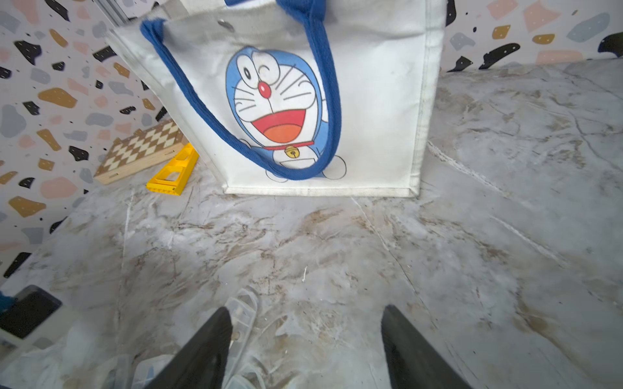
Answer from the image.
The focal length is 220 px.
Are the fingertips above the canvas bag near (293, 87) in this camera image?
No.
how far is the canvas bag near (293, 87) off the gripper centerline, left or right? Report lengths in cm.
I'd say 1.6 cm left.
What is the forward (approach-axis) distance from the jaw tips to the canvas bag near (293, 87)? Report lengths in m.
Approximately 0.179 m.
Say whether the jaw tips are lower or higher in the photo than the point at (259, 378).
The jaw tips are higher in the photo.
